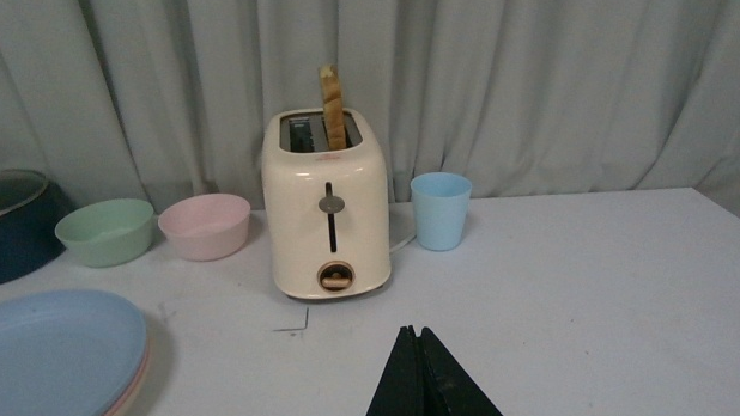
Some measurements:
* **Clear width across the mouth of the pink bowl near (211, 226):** 0.112 metres
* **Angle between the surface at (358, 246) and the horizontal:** 85 deg
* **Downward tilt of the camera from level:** 27 deg
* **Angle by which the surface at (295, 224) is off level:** 86 deg
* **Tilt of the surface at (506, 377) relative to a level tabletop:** 0 deg
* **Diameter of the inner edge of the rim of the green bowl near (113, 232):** 0.109 metres
